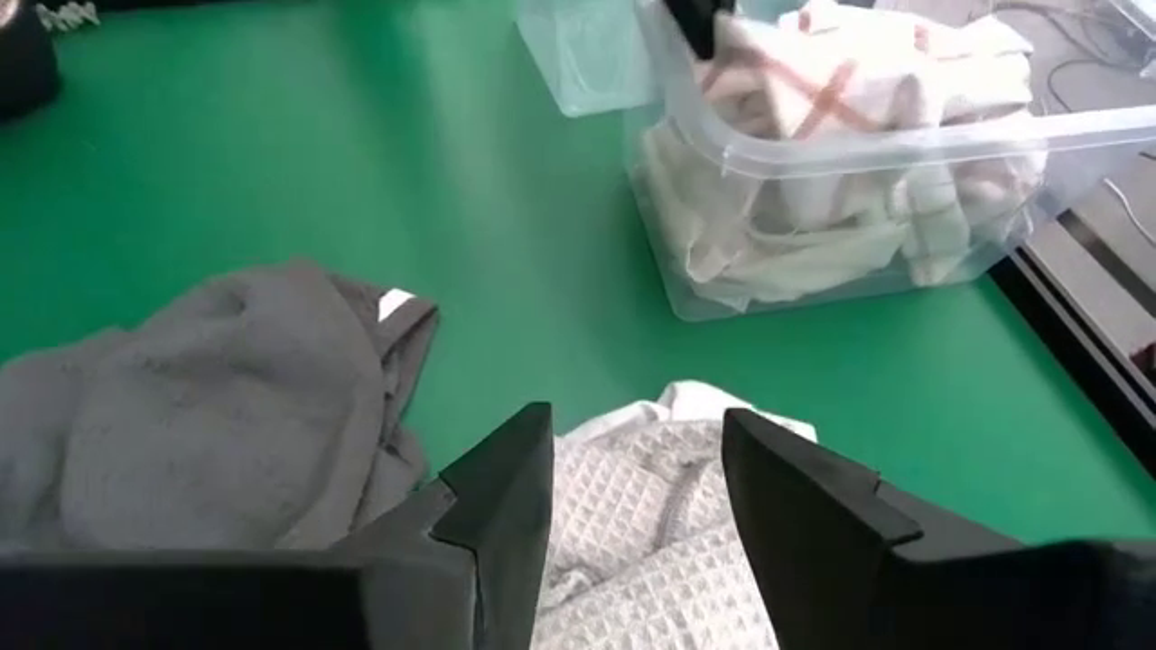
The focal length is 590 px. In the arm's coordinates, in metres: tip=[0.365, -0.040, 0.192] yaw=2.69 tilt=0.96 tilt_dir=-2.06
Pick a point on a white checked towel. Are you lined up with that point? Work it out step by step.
White checked towel: pixel (647, 580)
Where the gripper would land if it went straight down: (597, 577)
Offset right in the image ≈ 0.018 m
Offset up in the image ≈ -0.002 m
Image right, in the arm's axes = (cos(yaw), sin(yaw)) = (cos(2.69), sin(2.69)) = (-0.900, 0.436)
Image up, in the arm's axes = (-sin(yaw), cos(yaw)) = (-0.436, -0.900)
Move = offset right * image right + offset up * image up = 0.018 * (-0.900, 0.436) + (-0.002) * (-0.436, -0.900) = (-0.015, 0.010) m
Goal = tip + move = (0.365, -0.040) + (-0.015, 0.010) = (0.350, -0.030) m
Distance to move = sqrt((-0.015)^2 + 0.010^2) = 0.018 m
Lined up (within 0.02 m)? 0.018 < 0.02, so yes
